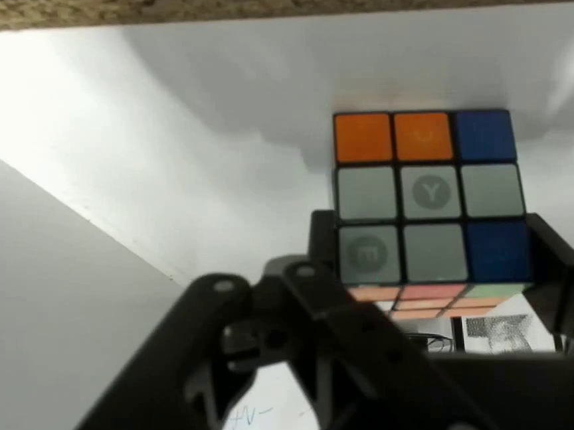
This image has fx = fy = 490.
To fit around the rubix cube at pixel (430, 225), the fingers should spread 2.2 in.
